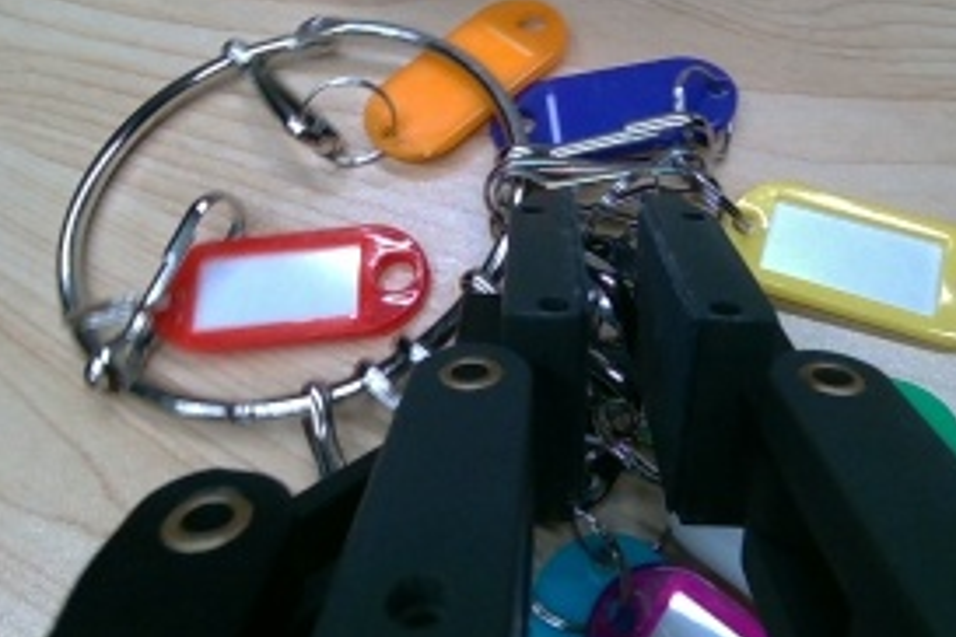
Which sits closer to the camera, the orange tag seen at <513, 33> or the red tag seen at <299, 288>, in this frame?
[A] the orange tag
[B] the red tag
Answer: [B] the red tag
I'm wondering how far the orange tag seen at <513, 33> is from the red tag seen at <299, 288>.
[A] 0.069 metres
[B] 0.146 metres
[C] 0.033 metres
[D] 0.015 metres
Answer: [A] 0.069 metres
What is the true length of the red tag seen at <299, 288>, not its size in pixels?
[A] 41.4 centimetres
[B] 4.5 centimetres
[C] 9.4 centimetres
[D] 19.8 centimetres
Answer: [B] 4.5 centimetres
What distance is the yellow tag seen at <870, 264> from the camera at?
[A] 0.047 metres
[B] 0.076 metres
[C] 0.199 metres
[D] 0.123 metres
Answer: [D] 0.123 metres
